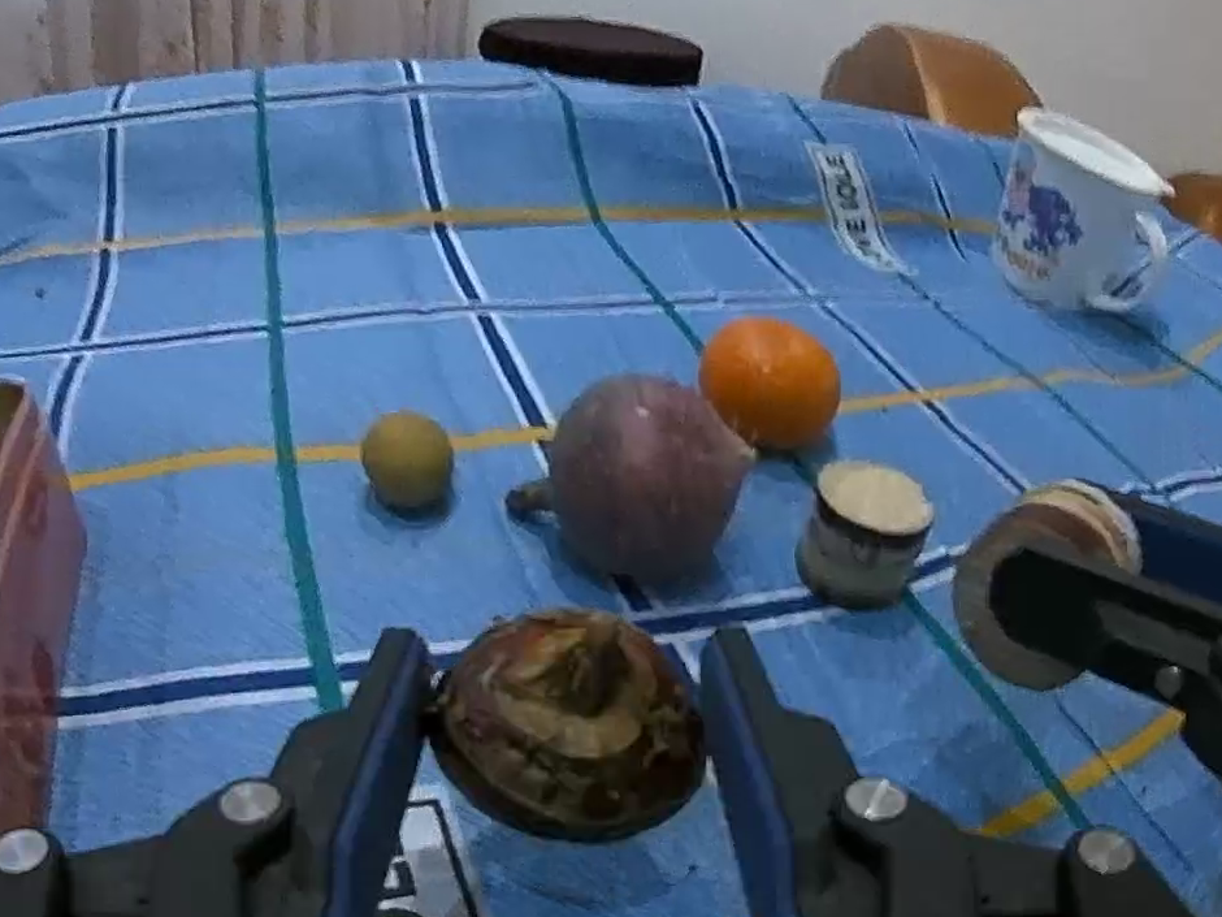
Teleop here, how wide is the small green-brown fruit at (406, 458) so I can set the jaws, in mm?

Something like 26 millimetres.

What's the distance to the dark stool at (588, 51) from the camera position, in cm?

Roughly 183.8 centimetres.

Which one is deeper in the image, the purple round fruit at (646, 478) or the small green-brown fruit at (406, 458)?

The small green-brown fruit sits farther back.

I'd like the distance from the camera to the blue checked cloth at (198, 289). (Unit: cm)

About 29.4 centimetres from the camera.

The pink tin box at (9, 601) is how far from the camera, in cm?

I'd say 13.3 centimetres.

